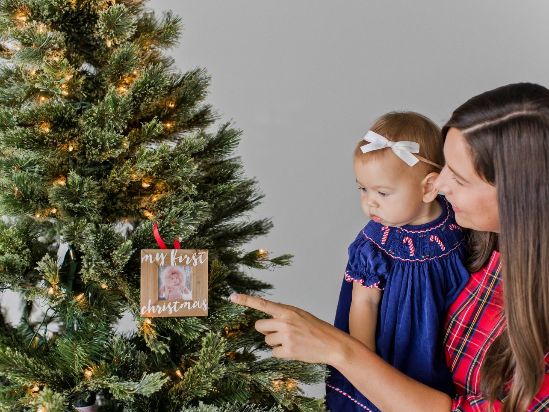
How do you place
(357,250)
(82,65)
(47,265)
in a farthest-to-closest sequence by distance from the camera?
(357,250)
(82,65)
(47,265)

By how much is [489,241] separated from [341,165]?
45.1 inches

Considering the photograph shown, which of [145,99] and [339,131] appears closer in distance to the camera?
[145,99]

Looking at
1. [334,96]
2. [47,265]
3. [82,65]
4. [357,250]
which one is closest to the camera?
[47,265]

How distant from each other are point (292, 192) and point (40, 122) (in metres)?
1.41

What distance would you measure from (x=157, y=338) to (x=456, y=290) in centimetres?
66

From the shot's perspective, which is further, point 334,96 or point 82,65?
point 334,96

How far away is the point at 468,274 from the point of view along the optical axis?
40.3 inches

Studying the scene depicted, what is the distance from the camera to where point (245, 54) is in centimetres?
196

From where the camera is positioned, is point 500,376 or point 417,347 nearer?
point 500,376

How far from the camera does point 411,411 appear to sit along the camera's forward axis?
81 centimetres

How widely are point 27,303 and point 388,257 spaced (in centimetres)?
86

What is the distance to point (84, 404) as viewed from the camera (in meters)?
0.83

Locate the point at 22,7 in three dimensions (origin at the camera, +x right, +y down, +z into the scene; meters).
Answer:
(-0.45, -0.36, 0.83)

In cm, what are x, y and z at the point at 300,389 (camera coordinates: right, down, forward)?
(5, 37, 91)

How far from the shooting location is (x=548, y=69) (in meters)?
1.82

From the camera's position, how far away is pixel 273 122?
6.74 ft

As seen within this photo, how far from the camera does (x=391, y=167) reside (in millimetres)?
1006

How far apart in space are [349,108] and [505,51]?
0.67 m

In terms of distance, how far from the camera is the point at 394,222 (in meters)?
1.05

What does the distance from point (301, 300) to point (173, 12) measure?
4.56 feet

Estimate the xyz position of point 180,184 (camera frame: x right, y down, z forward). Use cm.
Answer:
(-18, -4, 89)

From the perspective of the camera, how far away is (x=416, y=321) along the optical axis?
101cm
